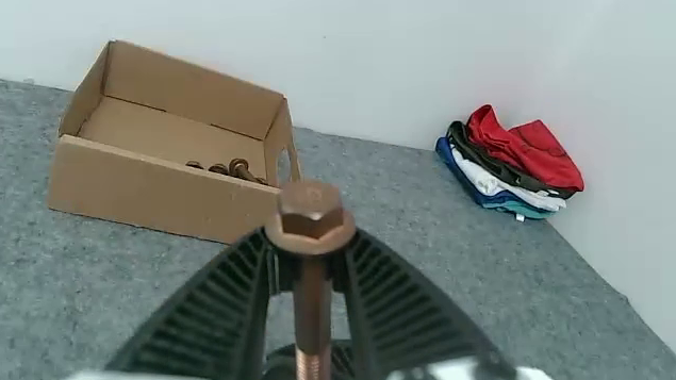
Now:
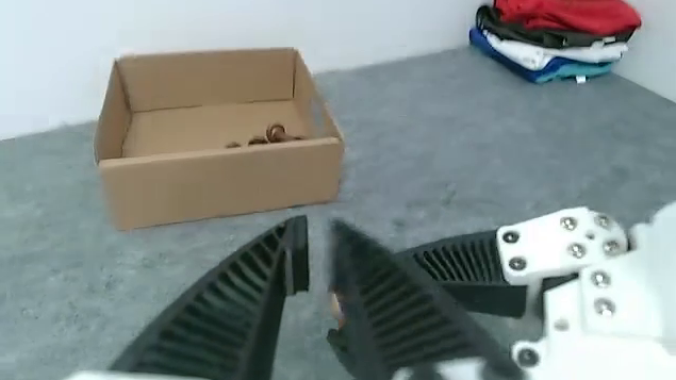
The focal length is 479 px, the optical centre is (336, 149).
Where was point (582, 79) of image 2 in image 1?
[521, 218]
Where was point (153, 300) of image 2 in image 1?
[60, 294]
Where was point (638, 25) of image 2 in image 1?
[580, 188]
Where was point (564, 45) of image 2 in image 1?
[517, 183]
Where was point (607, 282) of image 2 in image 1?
out of view
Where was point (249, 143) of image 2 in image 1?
[210, 168]
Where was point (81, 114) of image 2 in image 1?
[51, 78]
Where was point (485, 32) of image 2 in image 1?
[452, 145]
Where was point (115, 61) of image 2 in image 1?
[109, 42]
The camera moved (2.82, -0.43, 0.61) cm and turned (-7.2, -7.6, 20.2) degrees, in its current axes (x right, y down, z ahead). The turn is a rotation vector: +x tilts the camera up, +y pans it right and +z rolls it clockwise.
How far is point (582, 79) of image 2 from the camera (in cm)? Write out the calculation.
Match in image 1: (521, 218)
Lens distortion: small
Without the rotation = (521, 218) rotated by (7.2, 7.6, -20.2) degrees = (600, 77)
Disparity in x = 600 - 582 = 18 px
Pixels from centre = 600 - 336 = 264 px
Depth = (focal length * move right - pixels from centre * move ahead) / disparity = (479 * 2.82 - 264 * 0.61) / 18 = (1350.78 - 161.04) / 18 = 1189.74 / 18 = 66.1 cm
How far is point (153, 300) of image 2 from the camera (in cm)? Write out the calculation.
Match in image 1: (60, 294)
Lens distortion: small
Without the rotation = (60, 294) rotated by (7.2, 7.6, -20.2) degrees = (196, 292)
Disparity in x = 196 - 153 = 43 px
Pixels from centre = 196 - 336 = -140 px
Depth = (focal length * move right - pixels from centre * move ahead) / disparity = (479 * 2.82 - (-140) * 0.61) / 43 = (1350.78 - (-85.4)) / 43 = 1436.18 / 43 = 33.4 cm
